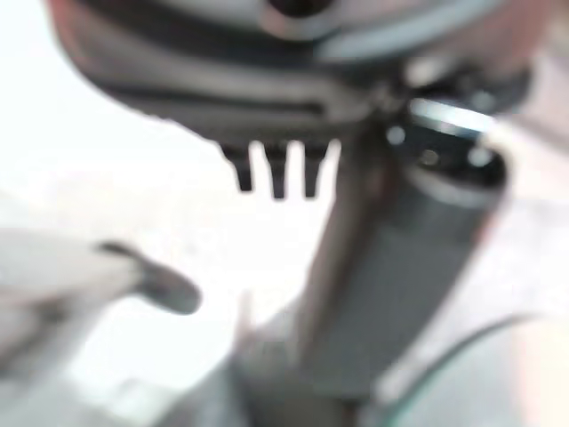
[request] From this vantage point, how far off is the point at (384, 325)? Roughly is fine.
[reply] 0.07 meters
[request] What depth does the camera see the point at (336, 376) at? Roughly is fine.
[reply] 0.08 meters
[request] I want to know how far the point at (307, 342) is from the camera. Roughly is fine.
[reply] 0.08 meters
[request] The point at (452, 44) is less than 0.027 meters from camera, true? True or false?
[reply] false
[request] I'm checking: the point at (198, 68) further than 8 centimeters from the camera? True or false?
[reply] false
